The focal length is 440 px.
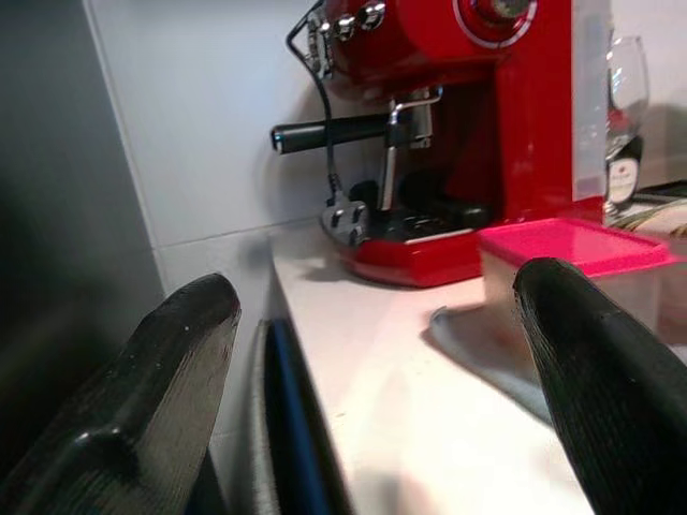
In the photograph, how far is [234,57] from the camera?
52.6 cm

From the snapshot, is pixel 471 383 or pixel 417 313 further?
pixel 417 313

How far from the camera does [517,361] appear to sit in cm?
24.1

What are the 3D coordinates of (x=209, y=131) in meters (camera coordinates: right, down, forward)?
(-0.168, -0.159, 0.537)

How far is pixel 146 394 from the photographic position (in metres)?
0.06

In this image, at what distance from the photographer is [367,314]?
35.1 centimetres

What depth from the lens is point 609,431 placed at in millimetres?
66

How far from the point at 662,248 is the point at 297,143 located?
0.31 metres

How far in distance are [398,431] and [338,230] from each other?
0.23 m

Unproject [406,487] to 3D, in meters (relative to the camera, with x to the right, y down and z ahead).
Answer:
(0.023, 0.089, 0.170)

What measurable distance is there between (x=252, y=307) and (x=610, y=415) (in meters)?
0.55

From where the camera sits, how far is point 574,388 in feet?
0.24

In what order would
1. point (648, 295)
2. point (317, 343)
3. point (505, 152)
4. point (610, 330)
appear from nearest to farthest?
point (610, 330) → point (648, 295) → point (317, 343) → point (505, 152)

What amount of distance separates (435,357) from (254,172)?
0.38 meters

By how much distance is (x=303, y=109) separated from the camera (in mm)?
558

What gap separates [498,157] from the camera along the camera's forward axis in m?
0.39

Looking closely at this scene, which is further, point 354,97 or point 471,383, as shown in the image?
point 354,97

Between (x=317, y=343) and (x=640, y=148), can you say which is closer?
(x=317, y=343)

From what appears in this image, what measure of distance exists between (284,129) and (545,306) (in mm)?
372

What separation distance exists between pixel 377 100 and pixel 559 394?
39.2 centimetres

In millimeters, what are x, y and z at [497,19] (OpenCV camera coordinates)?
(119, -189, 341)

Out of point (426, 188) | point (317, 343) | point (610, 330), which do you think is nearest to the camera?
point (610, 330)

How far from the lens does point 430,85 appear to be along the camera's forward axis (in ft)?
1.25
